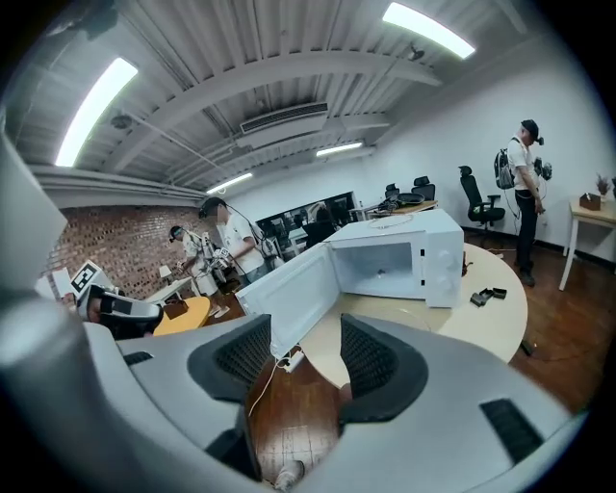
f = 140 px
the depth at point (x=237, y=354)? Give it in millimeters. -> Its depth is about 61 mm.
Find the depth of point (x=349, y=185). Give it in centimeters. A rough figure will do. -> 454 cm or so.
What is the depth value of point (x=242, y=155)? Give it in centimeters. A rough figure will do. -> Close to 262 cm.
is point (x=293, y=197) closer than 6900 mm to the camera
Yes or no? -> yes
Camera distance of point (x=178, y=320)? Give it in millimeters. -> Estimated at 777 mm.
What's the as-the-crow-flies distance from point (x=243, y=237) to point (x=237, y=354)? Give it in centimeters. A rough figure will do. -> It comes to 125 cm.
